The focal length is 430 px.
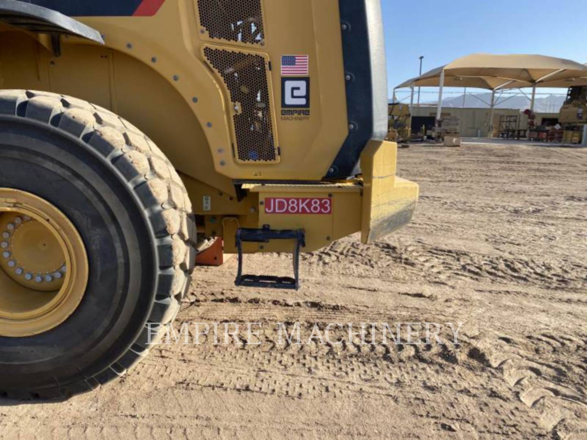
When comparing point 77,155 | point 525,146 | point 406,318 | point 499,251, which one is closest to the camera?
point 77,155

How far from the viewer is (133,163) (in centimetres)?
223

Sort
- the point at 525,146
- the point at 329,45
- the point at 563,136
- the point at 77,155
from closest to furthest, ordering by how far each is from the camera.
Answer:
the point at 77,155, the point at 329,45, the point at 525,146, the point at 563,136

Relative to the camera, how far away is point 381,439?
7.40 ft

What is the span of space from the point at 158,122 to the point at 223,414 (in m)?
1.92

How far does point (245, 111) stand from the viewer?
2.84m

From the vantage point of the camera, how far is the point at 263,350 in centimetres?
303

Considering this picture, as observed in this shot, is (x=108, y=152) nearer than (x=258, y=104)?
Yes

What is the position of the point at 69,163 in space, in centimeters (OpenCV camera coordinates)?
(-114, -28, 217)

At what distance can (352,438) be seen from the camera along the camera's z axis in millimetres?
2264

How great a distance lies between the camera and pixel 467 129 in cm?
4378

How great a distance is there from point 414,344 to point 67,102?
9.00 ft

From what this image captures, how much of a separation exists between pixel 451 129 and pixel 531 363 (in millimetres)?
26018

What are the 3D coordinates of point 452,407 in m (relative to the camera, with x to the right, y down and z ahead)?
(0.93, 1.10, 2.50)

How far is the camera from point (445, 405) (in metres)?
2.51

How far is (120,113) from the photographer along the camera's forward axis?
9.73 feet

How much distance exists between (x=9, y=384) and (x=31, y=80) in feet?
6.30

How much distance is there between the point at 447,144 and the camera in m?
24.0

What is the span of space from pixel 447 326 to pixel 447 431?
122cm

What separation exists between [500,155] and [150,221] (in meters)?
18.9

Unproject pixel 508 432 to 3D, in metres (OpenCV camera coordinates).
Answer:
(1.17, 1.16, 2.33)

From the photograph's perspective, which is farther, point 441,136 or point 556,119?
point 556,119

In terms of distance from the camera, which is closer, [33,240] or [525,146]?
[33,240]
